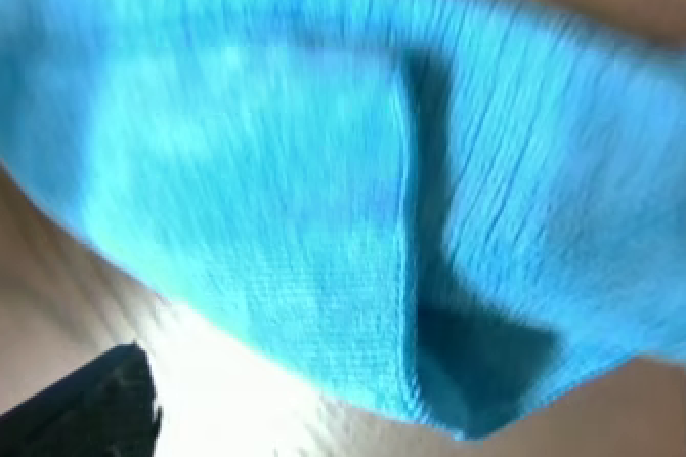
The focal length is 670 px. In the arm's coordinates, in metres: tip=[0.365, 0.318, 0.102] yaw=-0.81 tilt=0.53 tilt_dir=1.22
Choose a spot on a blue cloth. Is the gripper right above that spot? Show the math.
Blue cloth: pixel (474, 197)
Going straight down, the gripper lands at: (498, 289)
Offset right in the picture ≈ -0.007 m
Offset up in the picture ≈ 0.026 m
Picture right, in the arm's axes = (cos(yaw), sin(yaw)) = (cos(-0.81), sin(-0.81)) = (0.689, -0.724)
Picture up, in the arm's axes = (-sin(yaw), cos(yaw)) = (0.724, 0.689)
Move = offset right × picture right + offset up × picture up = -0.007 × (0.689, -0.724) + 0.026 × (0.724, 0.689) = (0.014, 0.023) m
New position = tip + move = (0.365, 0.318) + (0.014, 0.023) = (0.379, 0.341) m
Distance to move = √(0.014² + 0.023²) = 0.027 m
Lined up (within 0.02 m)? 0.027 ≥ 0.02, so no
